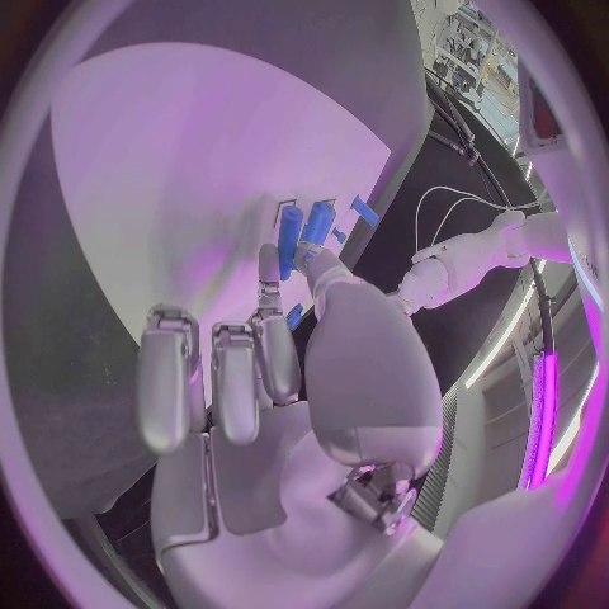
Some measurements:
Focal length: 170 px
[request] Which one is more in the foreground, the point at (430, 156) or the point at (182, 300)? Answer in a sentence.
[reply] The point at (182, 300) is the nearer one.
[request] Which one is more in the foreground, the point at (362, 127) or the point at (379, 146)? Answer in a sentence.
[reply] The point at (362, 127) is the nearer one.
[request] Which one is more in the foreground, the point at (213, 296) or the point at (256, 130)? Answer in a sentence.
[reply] The point at (256, 130) is the nearer one.
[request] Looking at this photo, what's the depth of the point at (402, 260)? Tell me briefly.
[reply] Roughly 26.4 inches from the viewpoint.
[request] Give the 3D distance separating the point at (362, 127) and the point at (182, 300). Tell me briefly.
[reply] Somewhere around 8.9 inches.
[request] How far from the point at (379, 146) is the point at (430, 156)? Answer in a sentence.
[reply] My estimate is 21.3 inches.
